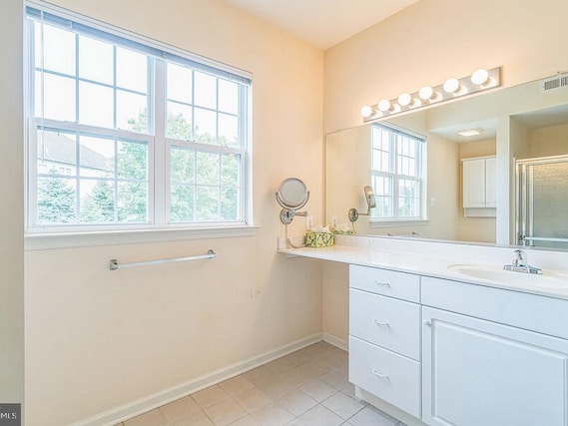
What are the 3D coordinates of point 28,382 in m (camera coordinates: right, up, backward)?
(-1.22, -0.81, -1.35)

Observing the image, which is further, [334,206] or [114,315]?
[334,206]

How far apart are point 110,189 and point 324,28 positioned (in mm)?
2020

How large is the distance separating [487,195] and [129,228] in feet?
7.03

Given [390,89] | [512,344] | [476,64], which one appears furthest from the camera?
[390,89]

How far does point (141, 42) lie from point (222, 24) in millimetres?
616

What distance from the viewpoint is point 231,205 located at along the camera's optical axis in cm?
217

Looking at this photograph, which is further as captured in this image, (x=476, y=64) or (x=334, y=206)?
(x=334, y=206)

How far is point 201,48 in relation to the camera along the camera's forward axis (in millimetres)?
1929

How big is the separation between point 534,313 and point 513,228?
0.68m

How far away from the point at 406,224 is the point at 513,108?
934 millimetres

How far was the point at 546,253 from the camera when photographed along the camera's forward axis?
1627 mm

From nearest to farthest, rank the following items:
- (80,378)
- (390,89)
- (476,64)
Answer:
1. (80,378)
2. (476,64)
3. (390,89)

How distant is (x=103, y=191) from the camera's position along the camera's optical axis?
161 centimetres

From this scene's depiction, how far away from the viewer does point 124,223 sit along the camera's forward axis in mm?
1680

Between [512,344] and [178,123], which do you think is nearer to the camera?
[512,344]

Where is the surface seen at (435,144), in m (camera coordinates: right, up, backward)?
(1.04, 0.48, -2.09)

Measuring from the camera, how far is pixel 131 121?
67.2 inches

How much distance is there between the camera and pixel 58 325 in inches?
56.4

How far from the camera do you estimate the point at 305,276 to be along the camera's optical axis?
2614 millimetres

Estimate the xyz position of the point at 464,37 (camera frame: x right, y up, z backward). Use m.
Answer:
(1.13, 1.10, -1.90)

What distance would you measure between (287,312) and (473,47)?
2255 mm

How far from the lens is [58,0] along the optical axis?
141cm
